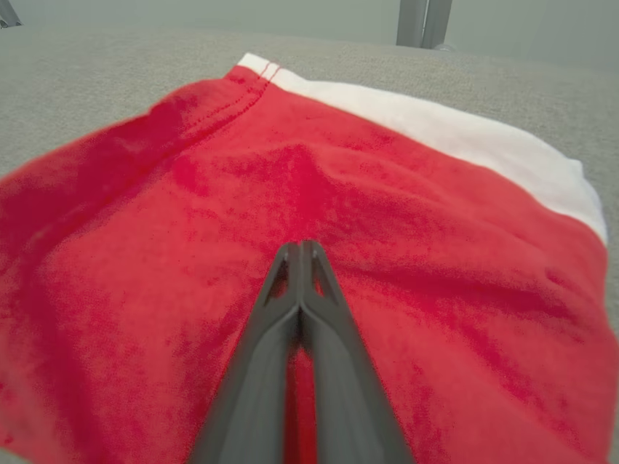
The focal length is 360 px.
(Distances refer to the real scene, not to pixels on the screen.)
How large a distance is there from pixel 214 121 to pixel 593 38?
49.3cm

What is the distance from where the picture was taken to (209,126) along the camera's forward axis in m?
0.176

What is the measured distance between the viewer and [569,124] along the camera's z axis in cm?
16.8

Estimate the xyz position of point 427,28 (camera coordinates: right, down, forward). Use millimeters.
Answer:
(161, -279, 487)

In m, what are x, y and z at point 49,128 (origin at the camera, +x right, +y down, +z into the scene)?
(-0.165, -0.066, 0.212)

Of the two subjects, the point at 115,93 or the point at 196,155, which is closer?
the point at 196,155

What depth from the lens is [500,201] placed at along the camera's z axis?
5.35 inches

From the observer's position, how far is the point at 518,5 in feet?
1.413

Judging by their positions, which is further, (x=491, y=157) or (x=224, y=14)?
(x=224, y=14)

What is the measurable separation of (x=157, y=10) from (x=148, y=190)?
60.5cm

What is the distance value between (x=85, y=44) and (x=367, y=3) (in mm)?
366

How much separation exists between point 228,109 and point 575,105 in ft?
0.566

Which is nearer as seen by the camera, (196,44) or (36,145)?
(36,145)

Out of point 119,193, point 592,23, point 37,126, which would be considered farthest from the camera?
point 592,23

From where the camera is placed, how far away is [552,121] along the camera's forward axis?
171 millimetres

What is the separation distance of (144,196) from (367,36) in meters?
0.484

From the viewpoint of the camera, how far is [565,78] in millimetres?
195

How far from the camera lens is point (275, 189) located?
144mm

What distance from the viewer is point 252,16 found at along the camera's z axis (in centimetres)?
55.0

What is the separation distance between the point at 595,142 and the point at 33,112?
1.065 feet

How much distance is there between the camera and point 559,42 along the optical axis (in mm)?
444

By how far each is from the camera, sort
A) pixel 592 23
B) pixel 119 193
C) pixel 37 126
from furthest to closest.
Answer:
pixel 592 23
pixel 37 126
pixel 119 193

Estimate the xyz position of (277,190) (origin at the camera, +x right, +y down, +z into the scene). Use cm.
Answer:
(-1.3, -1.7, 14.4)
